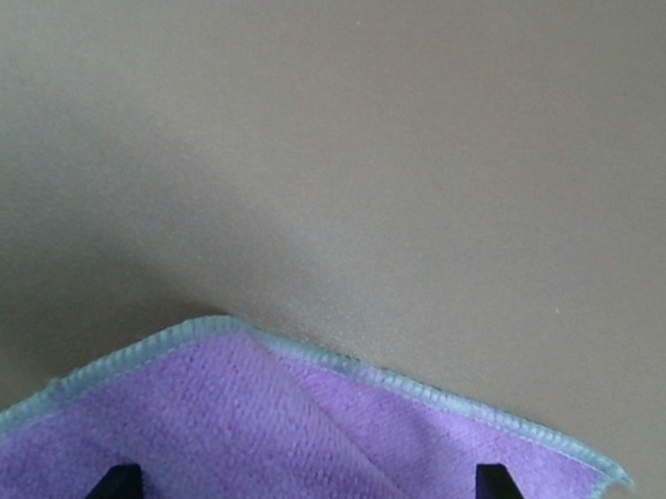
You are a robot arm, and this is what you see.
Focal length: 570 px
Q: Give me the range from the camera to pixel [41, 225]. Use a full sentence.
A: Relative to the camera, pixel [41, 225] sits at a depth of 6.0 in.
Q: Which is nearest the camera out of pixel [257, 270] and pixel [555, 171]? Use a full sentence.
A: Comparing pixel [257, 270] and pixel [555, 171], the smaller distance from the camera belongs to pixel [257, 270].
Q: Depth comparison between pixel [66, 320] and pixel [513, 294]: which is farther? Use a full sentence.
A: Comparing pixel [66, 320] with pixel [513, 294], the object at greater depth is pixel [513, 294].
Q: How far off is pixel [257, 270] from pixel [592, 476]? Use a full sentence.
A: The real-world distance between pixel [592, 476] and pixel [257, 270] is approximately 4.8 in.
Q: Can you tell if pixel [592, 476] is more than 2.8 in away from the camera? Answer yes or no.
A: Yes
